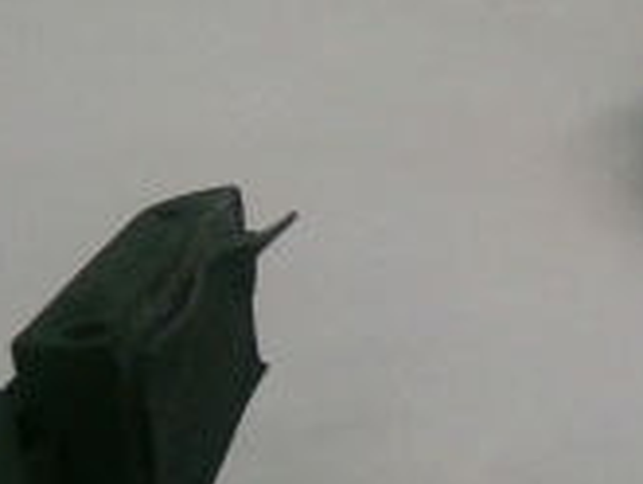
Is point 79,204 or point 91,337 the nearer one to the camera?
point 91,337

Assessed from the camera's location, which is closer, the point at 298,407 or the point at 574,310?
the point at 298,407

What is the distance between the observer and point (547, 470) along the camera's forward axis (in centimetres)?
15.9

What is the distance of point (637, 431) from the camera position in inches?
6.55

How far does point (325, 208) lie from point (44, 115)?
0.083m

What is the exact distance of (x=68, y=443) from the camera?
0.079 meters

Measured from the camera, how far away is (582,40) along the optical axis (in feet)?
0.997

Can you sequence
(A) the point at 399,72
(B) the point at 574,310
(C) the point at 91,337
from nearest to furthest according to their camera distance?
(C) the point at 91,337 → (B) the point at 574,310 → (A) the point at 399,72

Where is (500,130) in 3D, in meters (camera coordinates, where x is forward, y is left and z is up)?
(0.253, -0.054, 0.033)

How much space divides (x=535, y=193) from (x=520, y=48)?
8.6 centimetres

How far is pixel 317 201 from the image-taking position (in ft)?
0.728

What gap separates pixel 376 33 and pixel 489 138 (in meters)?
0.068

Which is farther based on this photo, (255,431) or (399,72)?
(399,72)

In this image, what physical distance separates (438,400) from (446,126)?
106 mm

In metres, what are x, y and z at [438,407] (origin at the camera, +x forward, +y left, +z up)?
(0.170, -0.024, -0.034)

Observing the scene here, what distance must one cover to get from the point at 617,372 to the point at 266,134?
118 mm

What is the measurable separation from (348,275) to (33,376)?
0.127 meters

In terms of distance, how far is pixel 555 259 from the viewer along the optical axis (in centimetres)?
20.8

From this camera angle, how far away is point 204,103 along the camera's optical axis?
0.836 ft

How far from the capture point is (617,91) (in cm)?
27.7

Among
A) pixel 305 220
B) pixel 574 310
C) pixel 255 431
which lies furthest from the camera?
pixel 305 220

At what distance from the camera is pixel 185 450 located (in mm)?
86

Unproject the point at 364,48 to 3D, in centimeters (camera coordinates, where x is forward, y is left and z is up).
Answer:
(28.7, -1.5, 6.3)
